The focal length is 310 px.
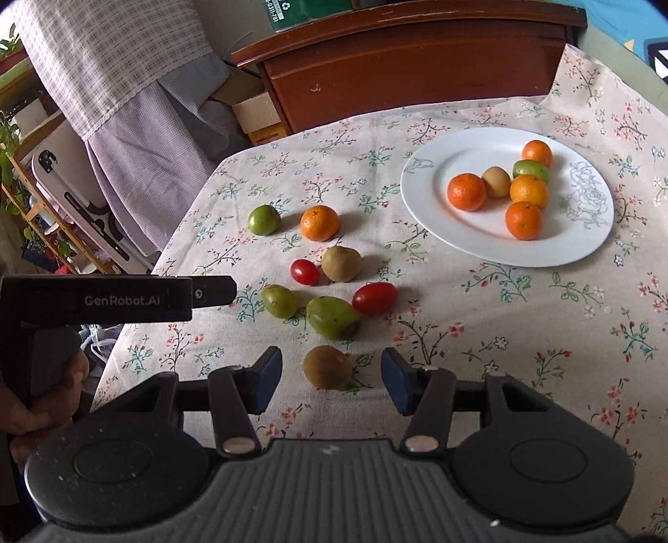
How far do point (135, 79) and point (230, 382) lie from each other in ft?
2.081

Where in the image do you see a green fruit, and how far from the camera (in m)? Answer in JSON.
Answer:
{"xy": [264, 219], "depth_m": 0.294}

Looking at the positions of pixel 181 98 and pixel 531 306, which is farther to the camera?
pixel 181 98

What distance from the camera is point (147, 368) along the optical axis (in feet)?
0.794

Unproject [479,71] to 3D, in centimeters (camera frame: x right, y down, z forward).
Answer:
(20.1, -28.0, 30.9)

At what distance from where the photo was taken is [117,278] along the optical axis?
10.6cm

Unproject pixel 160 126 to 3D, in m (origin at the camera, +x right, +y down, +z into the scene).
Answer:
(-0.333, -0.304, 0.493)

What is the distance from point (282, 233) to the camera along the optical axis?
12.01 inches

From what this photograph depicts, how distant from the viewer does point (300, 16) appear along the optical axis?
286mm

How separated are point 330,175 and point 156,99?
0.421m

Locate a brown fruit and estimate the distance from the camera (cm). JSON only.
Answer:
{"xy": [341, 263], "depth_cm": 22.4}

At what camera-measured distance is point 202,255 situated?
1.073 feet

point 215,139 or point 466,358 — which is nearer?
point 466,358

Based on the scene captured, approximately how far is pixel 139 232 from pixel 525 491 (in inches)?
33.56

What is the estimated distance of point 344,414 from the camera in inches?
6.74

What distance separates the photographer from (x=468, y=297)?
19.5 centimetres

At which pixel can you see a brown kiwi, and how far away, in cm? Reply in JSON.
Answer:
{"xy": [327, 366], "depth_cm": 17.0}

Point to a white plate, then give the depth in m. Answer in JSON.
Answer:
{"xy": [426, 184], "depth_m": 0.264}

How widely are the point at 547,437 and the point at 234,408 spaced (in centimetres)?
7.5

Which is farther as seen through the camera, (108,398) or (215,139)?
(215,139)

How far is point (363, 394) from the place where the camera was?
176mm
